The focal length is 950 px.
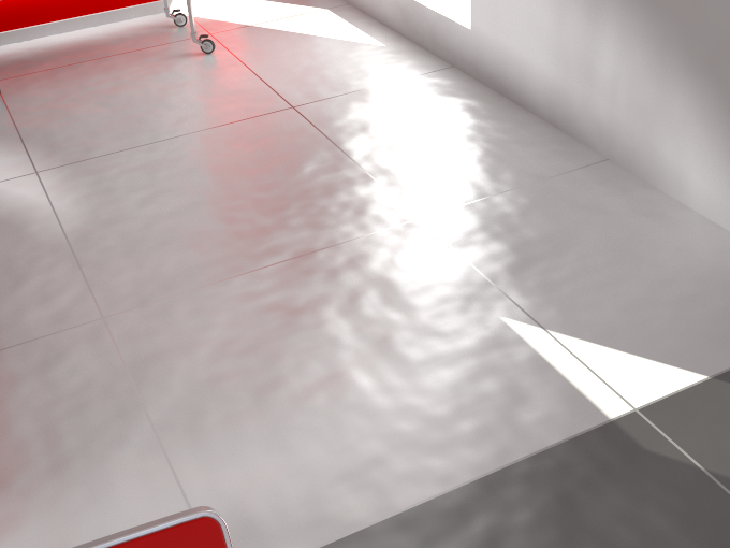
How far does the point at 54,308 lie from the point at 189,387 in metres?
0.85

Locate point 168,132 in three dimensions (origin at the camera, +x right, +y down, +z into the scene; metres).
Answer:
(-1.12, -0.80, 5.38)

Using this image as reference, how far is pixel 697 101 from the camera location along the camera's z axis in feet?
13.6

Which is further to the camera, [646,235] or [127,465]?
[646,235]

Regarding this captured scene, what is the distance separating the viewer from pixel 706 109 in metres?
4.11

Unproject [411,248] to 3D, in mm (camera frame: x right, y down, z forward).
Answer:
(207, -113, 4239)

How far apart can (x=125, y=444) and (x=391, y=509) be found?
3.18 feet

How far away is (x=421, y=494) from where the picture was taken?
3.06 m

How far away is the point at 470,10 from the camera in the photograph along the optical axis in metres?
5.58

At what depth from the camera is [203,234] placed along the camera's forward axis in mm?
4432

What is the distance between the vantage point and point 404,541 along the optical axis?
291 cm

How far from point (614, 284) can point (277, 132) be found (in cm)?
220

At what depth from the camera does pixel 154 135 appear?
17.6 feet

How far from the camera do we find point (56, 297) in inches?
160

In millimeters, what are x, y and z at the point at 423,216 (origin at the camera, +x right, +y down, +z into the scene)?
(274, -270, 4463)

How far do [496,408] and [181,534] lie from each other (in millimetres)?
1677

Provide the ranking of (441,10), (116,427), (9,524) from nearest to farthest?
(9,524) < (116,427) < (441,10)

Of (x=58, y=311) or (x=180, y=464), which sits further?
(x=58, y=311)

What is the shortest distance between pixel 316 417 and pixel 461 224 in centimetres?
140

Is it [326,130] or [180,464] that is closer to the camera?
[180,464]

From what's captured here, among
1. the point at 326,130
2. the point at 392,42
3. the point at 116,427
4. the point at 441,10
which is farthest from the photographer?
the point at 392,42

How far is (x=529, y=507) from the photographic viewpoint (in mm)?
2992

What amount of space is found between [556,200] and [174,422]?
214 centimetres
